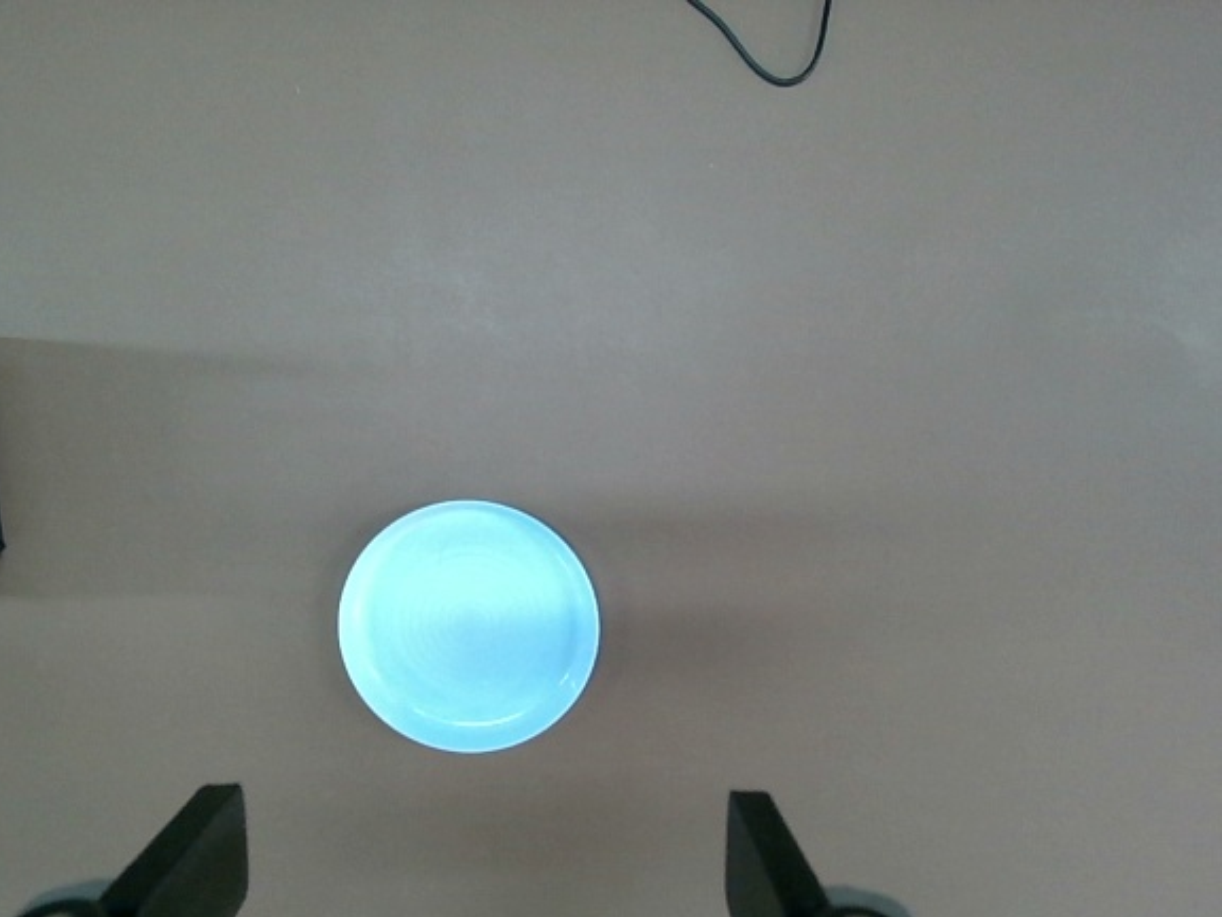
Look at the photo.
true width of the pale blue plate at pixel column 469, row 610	18.7 cm
